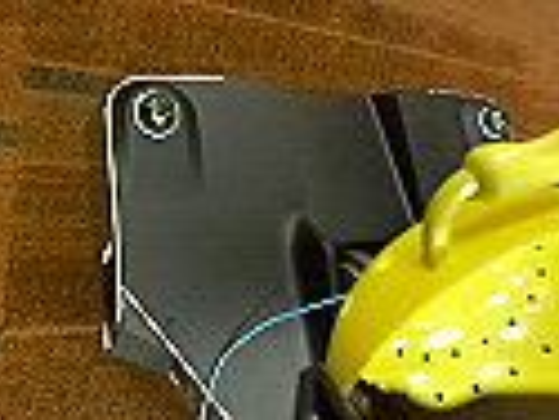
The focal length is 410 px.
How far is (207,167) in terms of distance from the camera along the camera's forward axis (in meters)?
0.478

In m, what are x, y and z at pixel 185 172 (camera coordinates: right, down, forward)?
(-0.110, -0.044, 0.468)

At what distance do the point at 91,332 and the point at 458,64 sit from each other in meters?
1.086

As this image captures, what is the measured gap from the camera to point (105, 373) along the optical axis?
0.657 metres

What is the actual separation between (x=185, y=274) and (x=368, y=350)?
31.4cm

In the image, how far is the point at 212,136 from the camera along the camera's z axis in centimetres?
48.8

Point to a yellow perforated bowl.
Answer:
(516, 328)

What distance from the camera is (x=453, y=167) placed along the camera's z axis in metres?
0.615

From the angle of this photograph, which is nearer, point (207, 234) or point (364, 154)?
point (207, 234)

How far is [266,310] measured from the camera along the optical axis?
45.9 centimetres

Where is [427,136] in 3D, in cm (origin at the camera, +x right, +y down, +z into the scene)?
(21.7, -10.9, 61.2)

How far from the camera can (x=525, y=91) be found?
1204 millimetres

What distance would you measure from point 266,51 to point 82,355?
68.8 centimetres

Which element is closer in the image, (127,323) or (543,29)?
(127,323)

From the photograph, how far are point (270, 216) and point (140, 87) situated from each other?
0.213m

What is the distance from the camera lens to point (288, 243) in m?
0.491

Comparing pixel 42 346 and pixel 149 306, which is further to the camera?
pixel 42 346

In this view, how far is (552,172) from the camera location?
0.474ft
